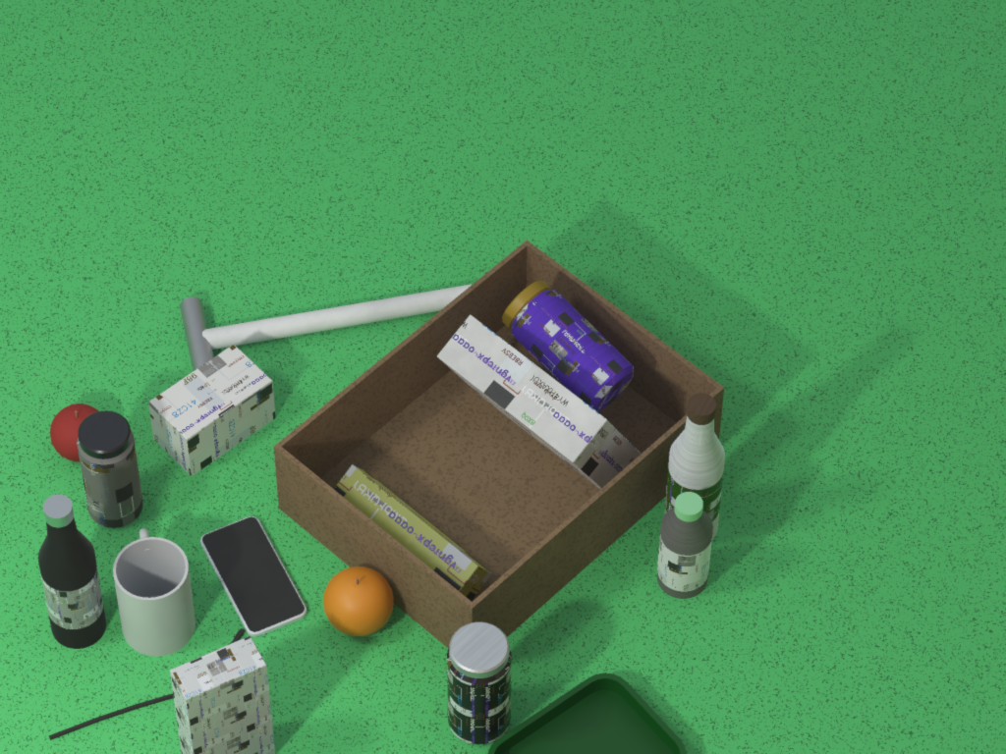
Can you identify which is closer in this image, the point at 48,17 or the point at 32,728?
the point at 32,728

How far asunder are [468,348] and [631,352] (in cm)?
21.4

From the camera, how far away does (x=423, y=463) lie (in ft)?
12.454

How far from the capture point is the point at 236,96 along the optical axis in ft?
13.523

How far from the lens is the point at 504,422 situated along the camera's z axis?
3.831 meters

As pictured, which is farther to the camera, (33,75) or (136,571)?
(33,75)

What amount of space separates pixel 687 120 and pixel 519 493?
1.936 ft

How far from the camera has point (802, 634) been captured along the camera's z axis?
3669mm

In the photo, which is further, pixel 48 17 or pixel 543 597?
pixel 48 17

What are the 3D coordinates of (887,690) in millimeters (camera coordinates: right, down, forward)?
(414, 338, 3628)

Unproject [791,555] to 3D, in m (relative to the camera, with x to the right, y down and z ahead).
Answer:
(0.319, 0.197, 3.730)

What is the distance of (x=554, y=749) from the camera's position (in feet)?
11.740

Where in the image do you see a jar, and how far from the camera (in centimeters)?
[568,346], 372.0 centimeters

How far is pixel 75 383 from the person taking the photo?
3863mm

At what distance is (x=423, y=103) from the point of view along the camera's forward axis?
13.508 feet

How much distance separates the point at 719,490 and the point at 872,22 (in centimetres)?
80.8

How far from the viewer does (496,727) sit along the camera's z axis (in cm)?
356.1

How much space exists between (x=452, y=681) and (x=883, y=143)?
980 millimetres
